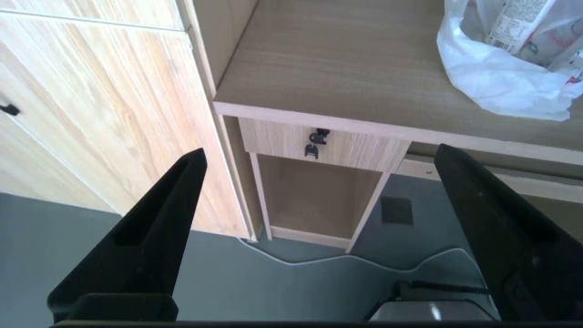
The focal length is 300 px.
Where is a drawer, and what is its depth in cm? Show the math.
Pixel: (359, 150)
Edges: (242, 134), (394, 155)
Span in the image = √((394 - 242)² + (155 - 134)²) = 153 px
Actual span ≈ 27.3 cm
Distance from the camera = focal length × actual span / span in the image = 300 × 27.3 / 153 = 53.5 cm
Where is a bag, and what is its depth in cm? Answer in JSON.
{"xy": [511, 86], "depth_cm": 42.0}
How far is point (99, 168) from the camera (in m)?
0.748
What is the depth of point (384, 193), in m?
1.207
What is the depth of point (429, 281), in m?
1.016
